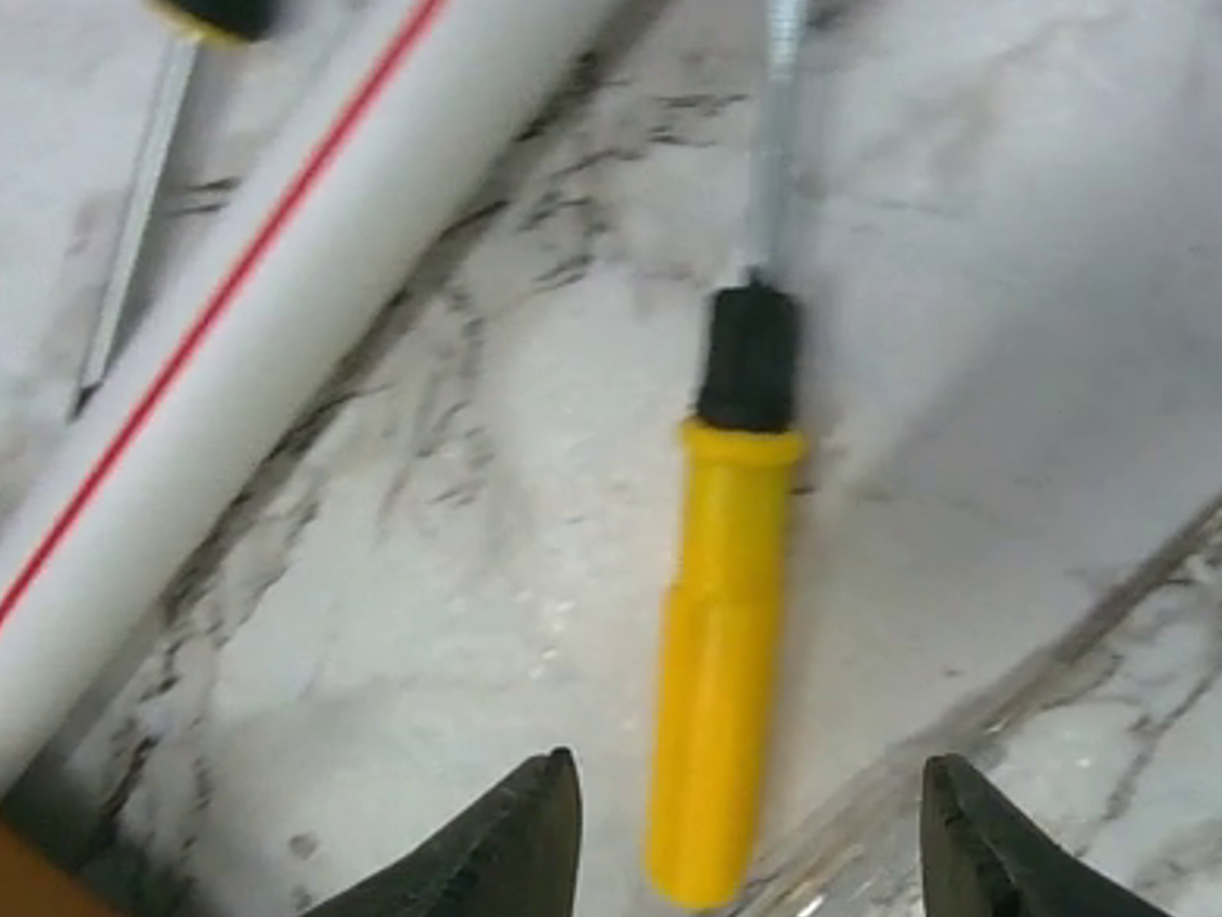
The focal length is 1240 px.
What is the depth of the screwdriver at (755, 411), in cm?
18.6
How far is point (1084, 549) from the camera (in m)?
0.188
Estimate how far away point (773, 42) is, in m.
0.174
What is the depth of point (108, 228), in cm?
20.4
